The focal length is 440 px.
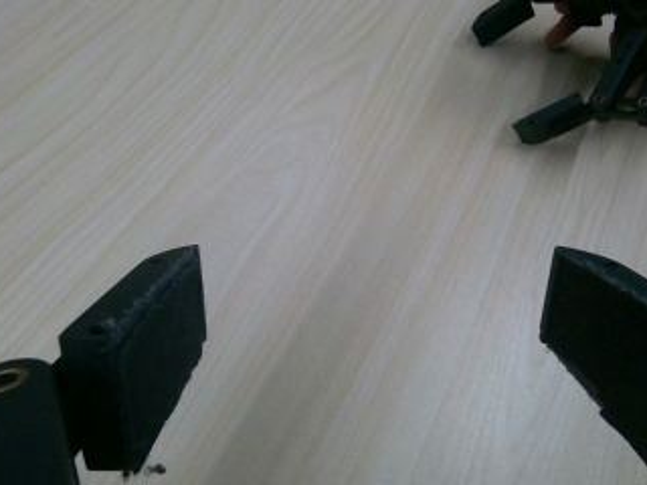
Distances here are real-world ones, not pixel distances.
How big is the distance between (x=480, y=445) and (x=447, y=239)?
0.11m

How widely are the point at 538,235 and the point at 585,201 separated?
0.04m

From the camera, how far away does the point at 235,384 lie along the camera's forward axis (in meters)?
0.20

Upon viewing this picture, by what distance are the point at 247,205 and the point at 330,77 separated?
4.48 inches

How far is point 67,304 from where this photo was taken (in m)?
0.21

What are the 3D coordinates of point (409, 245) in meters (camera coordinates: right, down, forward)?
(0.048, 0.002, 0.245)

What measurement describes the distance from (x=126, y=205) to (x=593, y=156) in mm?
293

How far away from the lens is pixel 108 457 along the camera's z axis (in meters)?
0.07

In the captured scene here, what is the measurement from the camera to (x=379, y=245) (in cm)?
24.4

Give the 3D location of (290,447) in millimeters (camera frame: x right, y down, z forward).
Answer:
(-15, 92, 196)

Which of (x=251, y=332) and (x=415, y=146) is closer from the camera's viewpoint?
(x=251, y=332)

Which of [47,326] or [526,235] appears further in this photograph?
[526,235]

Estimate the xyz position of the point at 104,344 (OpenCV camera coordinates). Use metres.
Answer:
(-0.031, 0.015, 0.063)

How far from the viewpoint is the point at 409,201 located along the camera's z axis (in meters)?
0.26

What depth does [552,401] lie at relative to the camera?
214mm

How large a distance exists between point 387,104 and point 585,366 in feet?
0.79

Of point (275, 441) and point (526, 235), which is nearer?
point (275, 441)

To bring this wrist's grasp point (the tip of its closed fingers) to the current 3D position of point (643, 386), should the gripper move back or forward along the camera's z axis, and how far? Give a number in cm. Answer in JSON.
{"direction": "back", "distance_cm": 4.4}

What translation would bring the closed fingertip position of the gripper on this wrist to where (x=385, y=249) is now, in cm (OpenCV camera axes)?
(2.1, -0.4, 13.0)

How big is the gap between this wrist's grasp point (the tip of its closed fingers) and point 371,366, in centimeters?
11.4

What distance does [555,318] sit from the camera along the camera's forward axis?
0.09 m

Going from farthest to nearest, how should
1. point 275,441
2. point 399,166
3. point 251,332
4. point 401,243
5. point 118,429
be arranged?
1. point 399,166
2. point 401,243
3. point 251,332
4. point 275,441
5. point 118,429

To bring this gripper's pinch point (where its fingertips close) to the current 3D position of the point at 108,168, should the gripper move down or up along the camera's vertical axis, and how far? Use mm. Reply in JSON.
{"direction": "up", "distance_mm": 49}

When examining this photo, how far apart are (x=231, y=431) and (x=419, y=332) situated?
102mm

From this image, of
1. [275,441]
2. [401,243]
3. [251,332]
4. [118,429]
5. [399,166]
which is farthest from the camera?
[399,166]

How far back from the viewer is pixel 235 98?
28.2 cm

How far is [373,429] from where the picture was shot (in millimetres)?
202
